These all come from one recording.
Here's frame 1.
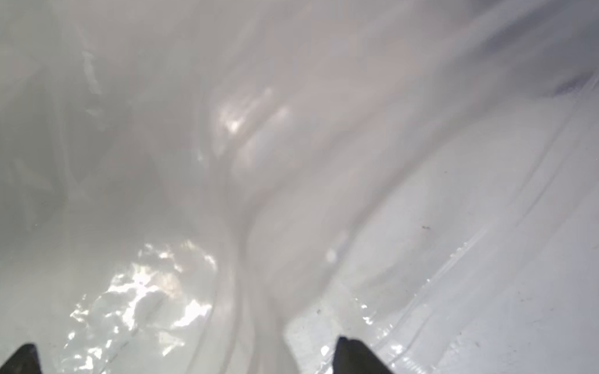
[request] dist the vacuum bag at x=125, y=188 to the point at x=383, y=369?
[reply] 15.1 cm.
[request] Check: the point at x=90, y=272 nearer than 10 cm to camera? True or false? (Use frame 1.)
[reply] False.
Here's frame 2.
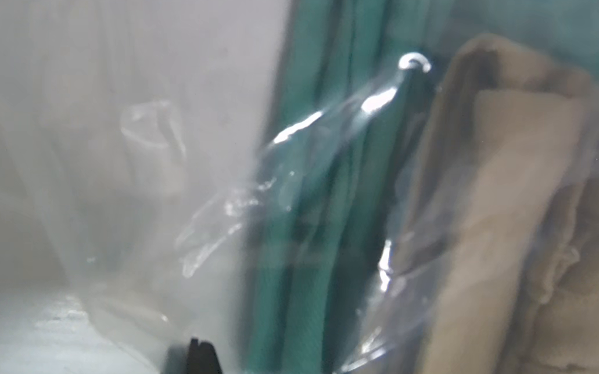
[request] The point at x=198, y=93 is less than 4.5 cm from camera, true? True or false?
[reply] False.
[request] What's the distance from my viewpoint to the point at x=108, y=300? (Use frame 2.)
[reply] 10.4 cm.
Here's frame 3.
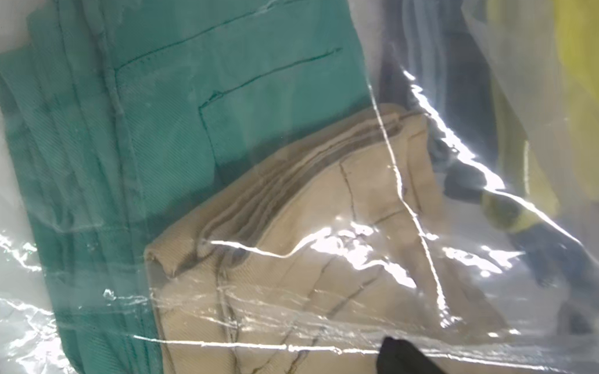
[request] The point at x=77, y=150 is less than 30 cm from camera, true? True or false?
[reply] True.
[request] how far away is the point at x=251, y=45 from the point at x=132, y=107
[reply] 7.7 cm.
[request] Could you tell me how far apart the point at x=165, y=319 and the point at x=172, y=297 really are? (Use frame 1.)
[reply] 1.1 cm.
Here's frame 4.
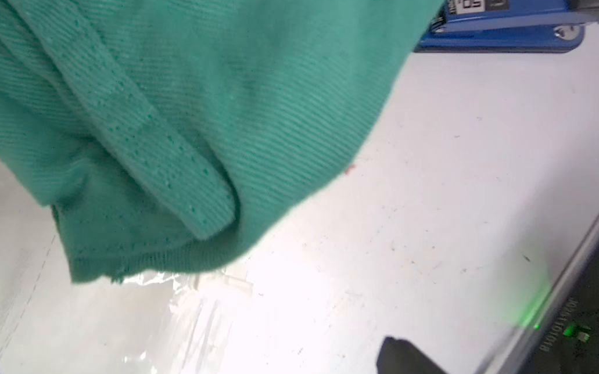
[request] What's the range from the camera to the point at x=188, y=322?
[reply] 23.9 cm.
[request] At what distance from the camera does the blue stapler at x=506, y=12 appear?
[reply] 29.9 cm.
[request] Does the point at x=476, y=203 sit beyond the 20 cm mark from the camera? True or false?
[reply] True.
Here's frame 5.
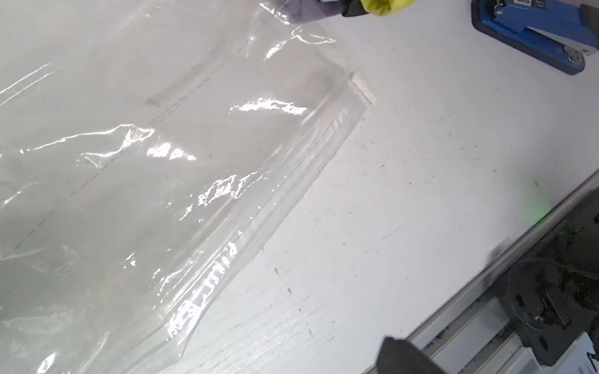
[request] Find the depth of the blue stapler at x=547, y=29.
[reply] 48.6 cm.
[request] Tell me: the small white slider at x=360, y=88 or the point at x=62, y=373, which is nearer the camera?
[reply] The point at x=62, y=373.
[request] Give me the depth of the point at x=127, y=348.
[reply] 23.3 cm.
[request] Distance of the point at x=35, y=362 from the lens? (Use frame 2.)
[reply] 9.4 cm.
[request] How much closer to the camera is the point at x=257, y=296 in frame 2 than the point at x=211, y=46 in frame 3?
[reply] 7.6 cm.
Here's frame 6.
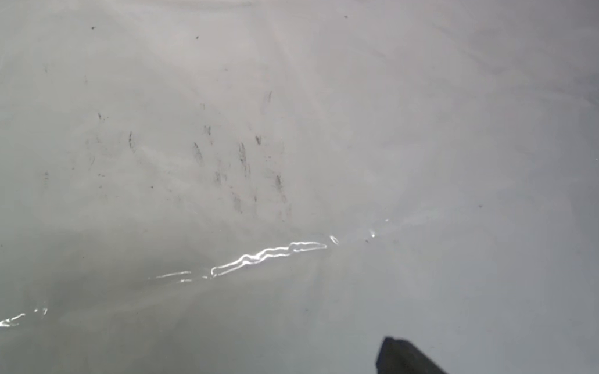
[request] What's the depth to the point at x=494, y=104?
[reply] 29.2 cm.
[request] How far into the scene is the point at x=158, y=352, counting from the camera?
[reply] 15.9 cm.
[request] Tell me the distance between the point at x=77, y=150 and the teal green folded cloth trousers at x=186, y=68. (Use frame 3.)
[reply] 7.5 cm.
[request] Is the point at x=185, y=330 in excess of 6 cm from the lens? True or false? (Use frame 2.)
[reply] True.
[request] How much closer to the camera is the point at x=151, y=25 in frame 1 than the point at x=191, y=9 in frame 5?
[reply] 10.3 cm.
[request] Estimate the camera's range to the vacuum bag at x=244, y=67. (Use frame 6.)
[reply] 25.1 cm.
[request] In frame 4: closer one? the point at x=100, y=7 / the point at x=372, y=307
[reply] The point at x=100, y=7.
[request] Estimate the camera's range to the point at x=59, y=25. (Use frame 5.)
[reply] 23.9 cm.
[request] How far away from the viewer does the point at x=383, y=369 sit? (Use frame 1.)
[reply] 9.4 cm.
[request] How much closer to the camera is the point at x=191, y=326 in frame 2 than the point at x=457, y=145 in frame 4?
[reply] 20.5 cm.
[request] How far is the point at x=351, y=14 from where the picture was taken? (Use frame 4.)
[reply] 11.3 cm.
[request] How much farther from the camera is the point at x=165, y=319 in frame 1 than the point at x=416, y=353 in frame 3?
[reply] 9.9 cm.
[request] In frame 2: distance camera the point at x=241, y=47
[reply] 10.5 cm.
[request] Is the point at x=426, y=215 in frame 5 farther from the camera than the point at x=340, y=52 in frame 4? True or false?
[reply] True.
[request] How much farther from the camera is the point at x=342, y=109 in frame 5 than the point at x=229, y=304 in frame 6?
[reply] 18.2 cm.
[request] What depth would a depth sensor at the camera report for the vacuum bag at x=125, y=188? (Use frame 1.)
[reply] 19.3 cm.
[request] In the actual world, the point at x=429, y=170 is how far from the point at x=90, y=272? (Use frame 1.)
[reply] 18.2 cm.
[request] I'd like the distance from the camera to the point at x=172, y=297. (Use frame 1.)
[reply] 19.9 cm.
